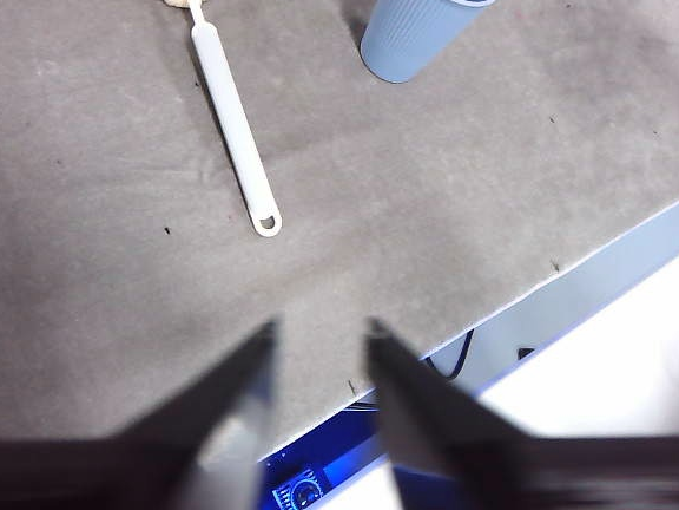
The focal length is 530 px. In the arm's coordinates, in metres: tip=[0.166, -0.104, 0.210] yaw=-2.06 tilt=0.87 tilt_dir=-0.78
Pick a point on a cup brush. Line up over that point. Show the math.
Cup brush: at (210, 56)
Where the gripper would land: (205, 427)
Error right in the picture ≈ -0.023 m
Error up in the picture ≈ 0.250 m
Picture right, in the arm's axes = (cos(yaw), sin(yaw)) = (cos(-2.06), sin(-2.06)) = (-0.470, -0.883)
Picture up, in the arm's axes = (-sin(yaw), cos(yaw)) = (0.883, -0.470)
Move = error right × picture right + error up × picture up = -0.023 × (-0.470, -0.883) + 0.250 × (0.883, -0.470) = (0.232, -0.097) m
Goal = tip + move = (0.166, -0.104) + (0.232, -0.097) = (0.398, -0.201) m
Length of the move = √(0.232² + (-0.097)²) = 0.251 m
Lined up already (within 0.02 m)? 0.251 ≥ 0.02, so no
